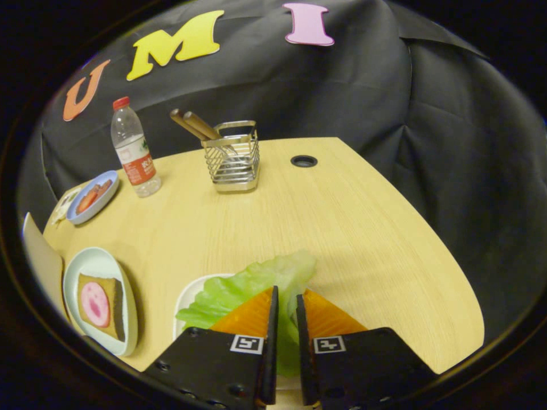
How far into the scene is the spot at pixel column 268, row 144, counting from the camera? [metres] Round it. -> 0.47
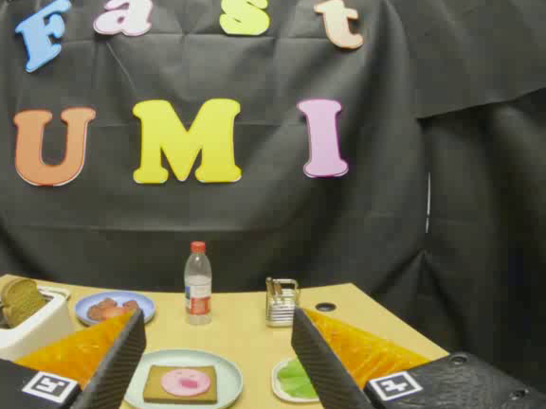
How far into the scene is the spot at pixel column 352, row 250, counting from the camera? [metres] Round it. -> 1.10
